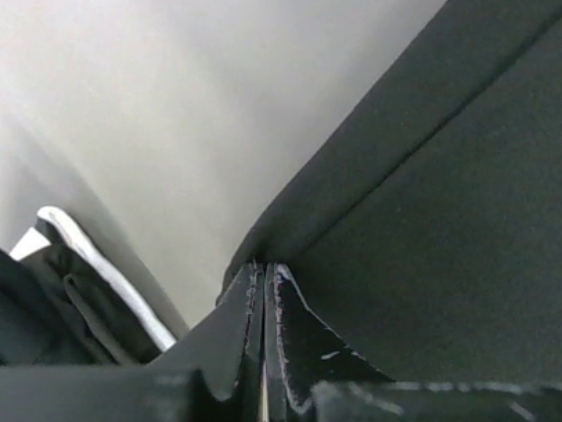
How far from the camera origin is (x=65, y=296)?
0.585 feet

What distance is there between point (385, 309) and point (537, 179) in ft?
0.167

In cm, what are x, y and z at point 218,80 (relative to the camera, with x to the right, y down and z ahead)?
(-1.5, -3.1, 12.9)

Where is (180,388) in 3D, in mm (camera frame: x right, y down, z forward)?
(-7, 12, 35)

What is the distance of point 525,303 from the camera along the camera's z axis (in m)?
0.111

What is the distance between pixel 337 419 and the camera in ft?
0.107

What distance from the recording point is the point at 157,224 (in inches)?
7.05

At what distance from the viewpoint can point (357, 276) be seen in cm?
13.2

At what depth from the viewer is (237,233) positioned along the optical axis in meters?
0.154

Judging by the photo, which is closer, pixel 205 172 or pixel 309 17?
pixel 309 17

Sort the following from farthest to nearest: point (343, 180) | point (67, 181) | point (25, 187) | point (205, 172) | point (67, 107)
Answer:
point (25, 187), point (67, 181), point (67, 107), point (205, 172), point (343, 180)

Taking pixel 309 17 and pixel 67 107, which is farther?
pixel 67 107

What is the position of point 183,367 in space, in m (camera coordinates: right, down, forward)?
(-0.014, 0.023, 0.078)

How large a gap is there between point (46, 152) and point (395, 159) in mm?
147

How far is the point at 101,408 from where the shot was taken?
0.033m

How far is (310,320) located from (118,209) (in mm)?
111

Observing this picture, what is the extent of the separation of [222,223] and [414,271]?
0.059 metres

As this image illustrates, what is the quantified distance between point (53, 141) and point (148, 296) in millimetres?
69

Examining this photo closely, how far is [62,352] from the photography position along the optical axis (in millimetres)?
169

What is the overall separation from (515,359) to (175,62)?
4.16 inches

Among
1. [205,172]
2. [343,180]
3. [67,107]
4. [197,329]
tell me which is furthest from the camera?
[67,107]

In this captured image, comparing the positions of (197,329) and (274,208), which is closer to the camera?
(197,329)

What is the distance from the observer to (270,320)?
101 mm
